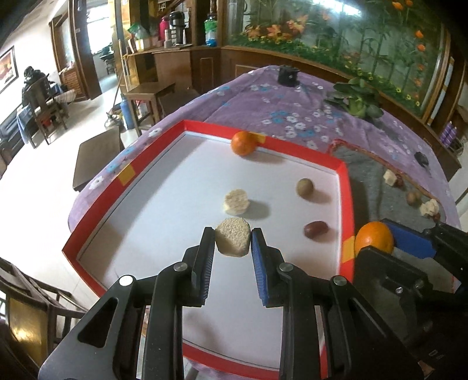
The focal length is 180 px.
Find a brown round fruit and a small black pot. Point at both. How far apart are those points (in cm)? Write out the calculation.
Brown round fruit: at (304, 187), depth ≈ 19.6 cm
Small black pot: at (288, 75), depth ≈ 45.7 cm
Gap across the image ≈ 36.4 cm
Depth gap = 45.7 - 19.6 = 26.1 cm
Total distance = √(gap across the image² + depth gap²) = √(36.4² + 26.1²) = 44.8 cm
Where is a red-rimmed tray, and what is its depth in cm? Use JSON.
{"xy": [346, 187], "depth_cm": 19.4}
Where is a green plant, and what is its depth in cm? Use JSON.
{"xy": [356, 99], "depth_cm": 35.9}
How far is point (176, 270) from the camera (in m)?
0.075
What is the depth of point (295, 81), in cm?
47.0
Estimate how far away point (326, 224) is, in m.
0.172
